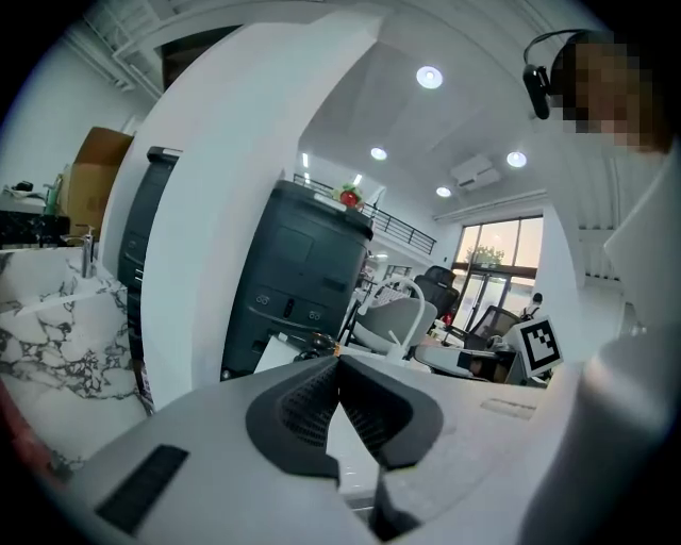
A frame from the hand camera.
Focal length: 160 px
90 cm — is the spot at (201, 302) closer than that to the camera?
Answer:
Yes
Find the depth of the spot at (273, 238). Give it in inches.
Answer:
About 24 in
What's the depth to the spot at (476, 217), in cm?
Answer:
About 489 cm
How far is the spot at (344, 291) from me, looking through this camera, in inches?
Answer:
About 28 in
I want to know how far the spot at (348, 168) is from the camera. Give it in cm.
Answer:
About 558 cm
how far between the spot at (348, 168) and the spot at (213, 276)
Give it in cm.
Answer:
About 660 cm
